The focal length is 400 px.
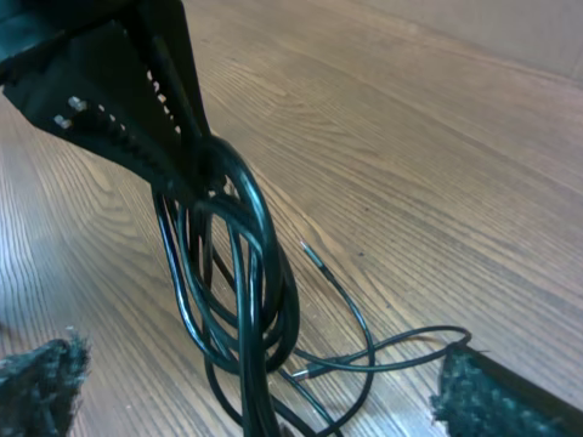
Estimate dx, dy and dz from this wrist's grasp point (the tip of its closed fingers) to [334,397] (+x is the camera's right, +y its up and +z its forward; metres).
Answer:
(0.041, -0.109, 0.223)

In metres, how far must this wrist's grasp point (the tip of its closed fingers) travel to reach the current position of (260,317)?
0.03

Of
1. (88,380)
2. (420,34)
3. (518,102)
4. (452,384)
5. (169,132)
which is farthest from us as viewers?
(420,34)

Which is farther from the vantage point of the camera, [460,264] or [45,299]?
[45,299]

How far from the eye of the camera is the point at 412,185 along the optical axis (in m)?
0.44

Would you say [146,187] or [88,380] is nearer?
[88,380]

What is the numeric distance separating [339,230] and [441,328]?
135 millimetres

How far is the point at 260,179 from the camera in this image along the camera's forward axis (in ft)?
1.57

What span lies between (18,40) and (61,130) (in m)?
0.06

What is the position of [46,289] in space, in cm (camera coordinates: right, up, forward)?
(-27.5, -8.0, 42.3)

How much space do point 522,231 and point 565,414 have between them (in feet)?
1.20

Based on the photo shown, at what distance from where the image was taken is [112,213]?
482 mm

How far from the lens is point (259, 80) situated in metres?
0.61

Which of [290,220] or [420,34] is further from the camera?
[420,34]

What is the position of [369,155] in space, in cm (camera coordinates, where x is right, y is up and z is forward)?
(9.2, 7.5, 47.7)

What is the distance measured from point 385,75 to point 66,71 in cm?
52.5

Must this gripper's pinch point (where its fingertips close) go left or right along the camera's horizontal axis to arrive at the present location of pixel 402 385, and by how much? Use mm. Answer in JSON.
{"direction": "right", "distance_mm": 94}

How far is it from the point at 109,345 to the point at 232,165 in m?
0.30

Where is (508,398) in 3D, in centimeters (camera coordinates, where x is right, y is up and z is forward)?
(3.9, -3.2, 7.3)

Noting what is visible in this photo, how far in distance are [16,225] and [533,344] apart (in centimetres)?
58.6

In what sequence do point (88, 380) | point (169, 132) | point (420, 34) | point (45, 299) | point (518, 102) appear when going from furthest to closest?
1. point (420, 34)
2. point (518, 102)
3. point (45, 299)
4. point (88, 380)
5. point (169, 132)

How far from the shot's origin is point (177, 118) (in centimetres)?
15.0

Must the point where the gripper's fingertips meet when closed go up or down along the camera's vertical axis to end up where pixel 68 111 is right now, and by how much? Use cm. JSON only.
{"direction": "up", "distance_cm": 7.5}

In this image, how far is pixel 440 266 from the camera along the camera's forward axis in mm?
375

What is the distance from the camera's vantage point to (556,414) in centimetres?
6.4

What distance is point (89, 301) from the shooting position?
15.95 inches

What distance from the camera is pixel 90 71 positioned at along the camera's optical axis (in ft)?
0.38
